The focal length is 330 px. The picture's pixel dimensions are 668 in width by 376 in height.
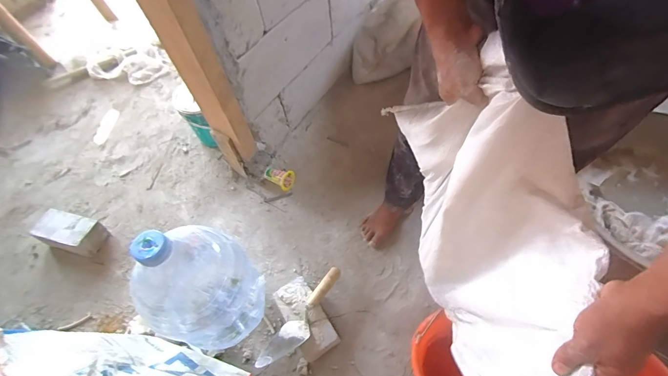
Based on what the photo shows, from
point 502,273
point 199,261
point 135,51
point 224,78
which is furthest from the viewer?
point 135,51

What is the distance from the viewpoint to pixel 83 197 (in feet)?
3.66

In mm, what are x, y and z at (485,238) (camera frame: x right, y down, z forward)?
(229, 77, 500)

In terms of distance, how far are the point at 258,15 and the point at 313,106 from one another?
460 millimetres

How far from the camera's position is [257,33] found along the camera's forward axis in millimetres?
864

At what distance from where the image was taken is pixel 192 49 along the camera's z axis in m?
0.71

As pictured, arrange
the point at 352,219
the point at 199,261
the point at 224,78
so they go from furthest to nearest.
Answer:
the point at 352,219 > the point at 224,78 > the point at 199,261

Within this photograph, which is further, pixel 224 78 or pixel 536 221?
pixel 224 78

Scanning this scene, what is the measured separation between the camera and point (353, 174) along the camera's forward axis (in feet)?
3.89

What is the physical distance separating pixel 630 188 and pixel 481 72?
810mm

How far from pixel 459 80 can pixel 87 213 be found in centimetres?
119.7

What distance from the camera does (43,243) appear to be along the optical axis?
3.279ft

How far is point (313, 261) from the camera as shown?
98.0 cm

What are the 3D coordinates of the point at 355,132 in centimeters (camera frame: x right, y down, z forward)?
(8.3, -21.4, 126.2)

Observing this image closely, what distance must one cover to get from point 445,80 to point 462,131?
8.7cm

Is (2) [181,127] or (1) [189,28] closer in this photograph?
(1) [189,28]

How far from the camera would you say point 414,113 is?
0.56 metres

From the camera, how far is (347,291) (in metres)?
0.93

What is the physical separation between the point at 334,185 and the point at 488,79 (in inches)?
31.27

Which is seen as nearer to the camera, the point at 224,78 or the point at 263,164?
the point at 224,78

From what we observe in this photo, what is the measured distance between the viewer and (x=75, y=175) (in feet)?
3.82

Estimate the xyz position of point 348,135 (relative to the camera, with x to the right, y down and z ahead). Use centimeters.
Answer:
(5.5, -20.3, 126.1)

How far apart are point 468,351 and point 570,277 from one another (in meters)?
0.22
